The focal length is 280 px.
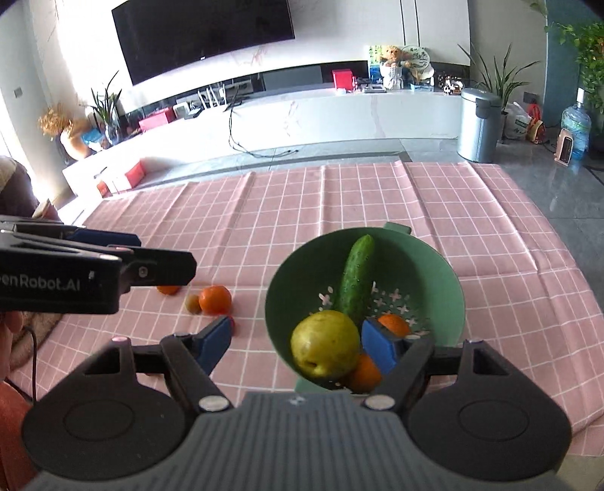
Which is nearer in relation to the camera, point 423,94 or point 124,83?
point 423,94

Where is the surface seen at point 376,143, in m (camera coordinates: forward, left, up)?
(1.563, -0.470, 0.664)

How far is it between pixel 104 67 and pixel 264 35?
1299 millimetres

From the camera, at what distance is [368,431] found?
0.046 m

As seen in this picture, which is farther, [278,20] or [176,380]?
[278,20]

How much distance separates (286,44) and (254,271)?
5.534 ft

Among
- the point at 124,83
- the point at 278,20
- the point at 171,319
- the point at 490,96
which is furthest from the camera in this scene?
the point at 124,83

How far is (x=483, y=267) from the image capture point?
341mm

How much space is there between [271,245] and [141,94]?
2058 millimetres

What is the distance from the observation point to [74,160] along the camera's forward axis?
1837mm

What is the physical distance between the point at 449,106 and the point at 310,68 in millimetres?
926

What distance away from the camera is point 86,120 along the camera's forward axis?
67.41 inches

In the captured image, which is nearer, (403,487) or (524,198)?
(403,487)

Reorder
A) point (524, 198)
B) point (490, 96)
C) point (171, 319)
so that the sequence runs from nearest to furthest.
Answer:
point (171, 319) → point (524, 198) → point (490, 96)

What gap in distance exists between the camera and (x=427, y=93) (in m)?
1.367

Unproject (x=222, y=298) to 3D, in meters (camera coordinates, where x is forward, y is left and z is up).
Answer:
(0.342, 0.095, -0.055)

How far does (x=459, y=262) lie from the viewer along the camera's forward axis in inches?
14.00

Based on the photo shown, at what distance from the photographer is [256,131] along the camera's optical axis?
1.630 meters

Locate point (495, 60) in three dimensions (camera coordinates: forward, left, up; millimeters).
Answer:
(1220, -1341, 1317)

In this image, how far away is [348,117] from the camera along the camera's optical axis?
1531mm

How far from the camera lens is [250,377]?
11.47 inches

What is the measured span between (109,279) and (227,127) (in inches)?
69.54

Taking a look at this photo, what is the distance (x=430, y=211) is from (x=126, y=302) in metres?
0.536
